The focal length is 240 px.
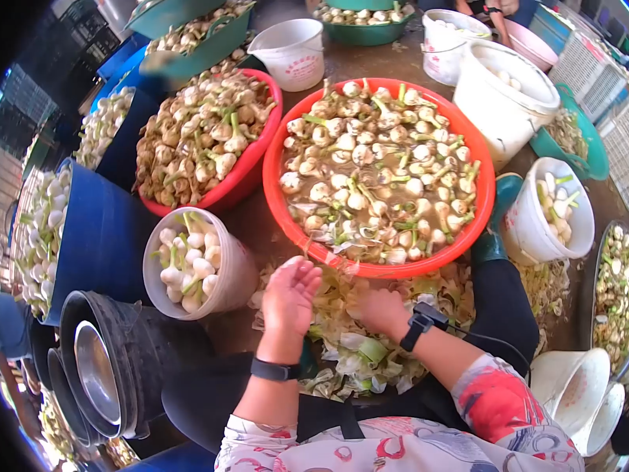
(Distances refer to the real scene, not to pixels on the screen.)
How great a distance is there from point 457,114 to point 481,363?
2.094 feet

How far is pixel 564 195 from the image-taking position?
40.6cm

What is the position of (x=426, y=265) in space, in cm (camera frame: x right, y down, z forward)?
(22.7, 6.0, 45.5)

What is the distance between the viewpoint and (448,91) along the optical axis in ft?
2.76

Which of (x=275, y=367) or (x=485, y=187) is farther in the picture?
(x=485, y=187)

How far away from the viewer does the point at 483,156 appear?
50.7 centimetres

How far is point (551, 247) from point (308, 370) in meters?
0.67

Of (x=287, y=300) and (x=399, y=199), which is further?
(x=399, y=199)

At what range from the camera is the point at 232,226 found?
0.77 m

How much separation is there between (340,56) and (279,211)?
1.00 m

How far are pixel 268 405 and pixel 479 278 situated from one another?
47.1cm

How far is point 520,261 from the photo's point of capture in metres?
0.54

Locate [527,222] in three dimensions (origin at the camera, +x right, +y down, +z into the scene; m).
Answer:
(0.520, -0.035, 0.425)

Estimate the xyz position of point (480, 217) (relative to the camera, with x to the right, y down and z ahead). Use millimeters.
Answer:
(384, -45, 467)

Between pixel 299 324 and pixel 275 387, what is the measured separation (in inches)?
3.56

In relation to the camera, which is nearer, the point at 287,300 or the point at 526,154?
the point at 287,300

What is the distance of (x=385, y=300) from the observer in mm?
422

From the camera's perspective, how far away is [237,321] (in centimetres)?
76.5

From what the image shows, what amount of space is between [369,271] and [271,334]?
254 millimetres

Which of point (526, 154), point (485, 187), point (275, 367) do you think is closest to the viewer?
point (275, 367)

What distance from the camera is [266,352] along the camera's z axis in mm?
276

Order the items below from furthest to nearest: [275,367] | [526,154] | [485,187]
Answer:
[526,154] > [485,187] > [275,367]

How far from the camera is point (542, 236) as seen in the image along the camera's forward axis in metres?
0.38
